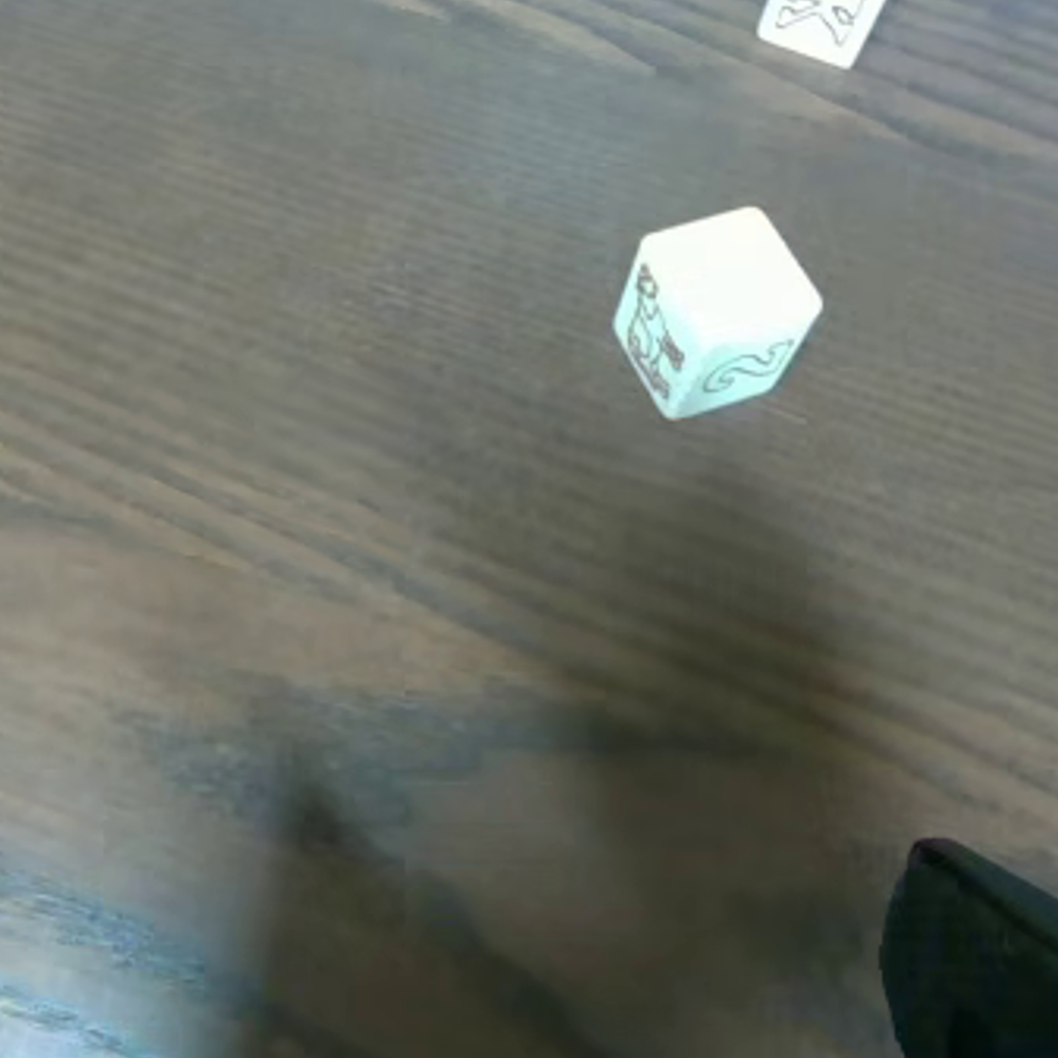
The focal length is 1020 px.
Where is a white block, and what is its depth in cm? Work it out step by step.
Pixel: (723, 306)
Opposite edges: (628, 357), (796, 264)
Size in the image = sqrt((796 - 628)**2 + (357 - 264)**2) = 192 px
Physical size ~ 4.0 cm
Distance from the camera = focal length * physical size / size in the image = 1020 * 4.0 / 192 = 21.2 cm
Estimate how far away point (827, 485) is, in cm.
22.6
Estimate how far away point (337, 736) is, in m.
0.195
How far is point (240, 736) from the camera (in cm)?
19.4
